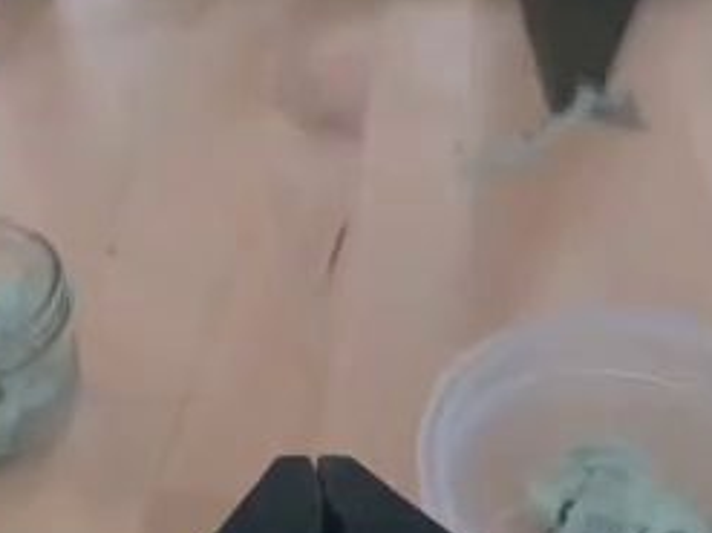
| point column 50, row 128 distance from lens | 17 in |
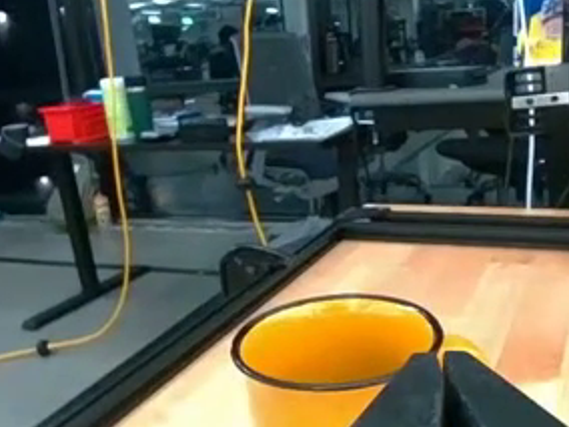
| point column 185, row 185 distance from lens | 156 in |
